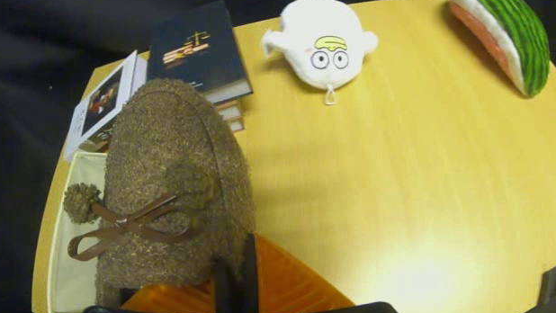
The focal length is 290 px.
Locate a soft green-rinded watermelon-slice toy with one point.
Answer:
(506, 37)

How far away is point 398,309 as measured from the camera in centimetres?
31.3

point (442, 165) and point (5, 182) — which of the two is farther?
point (5, 182)

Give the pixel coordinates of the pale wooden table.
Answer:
(447, 191)

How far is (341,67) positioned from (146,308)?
458 mm

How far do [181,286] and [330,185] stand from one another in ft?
1.127

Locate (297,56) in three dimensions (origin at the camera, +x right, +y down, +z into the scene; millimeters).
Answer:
(36, -190, 467)

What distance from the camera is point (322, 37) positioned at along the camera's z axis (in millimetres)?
442

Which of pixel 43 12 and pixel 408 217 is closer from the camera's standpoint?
pixel 408 217

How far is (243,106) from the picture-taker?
537 mm

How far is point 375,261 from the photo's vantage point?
35.6 cm

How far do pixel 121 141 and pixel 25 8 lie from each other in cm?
86.3

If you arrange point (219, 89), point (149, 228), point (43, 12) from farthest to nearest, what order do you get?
1. point (43, 12)
2. point (219, 89)
3. point (149, 228)

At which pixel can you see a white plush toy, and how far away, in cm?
[322,41], 44.2 cm

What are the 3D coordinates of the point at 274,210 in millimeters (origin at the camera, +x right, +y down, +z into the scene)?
(-3, 92, 425)

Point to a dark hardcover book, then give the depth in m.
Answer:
[200, 50], 0.468 m

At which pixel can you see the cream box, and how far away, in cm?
(72,285), 28.4 cm

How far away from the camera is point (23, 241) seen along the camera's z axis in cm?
70.4

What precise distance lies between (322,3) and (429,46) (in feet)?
0.807

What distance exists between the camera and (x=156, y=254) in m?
0.108

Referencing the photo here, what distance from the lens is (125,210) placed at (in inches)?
4.65

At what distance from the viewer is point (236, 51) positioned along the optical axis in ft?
1.452
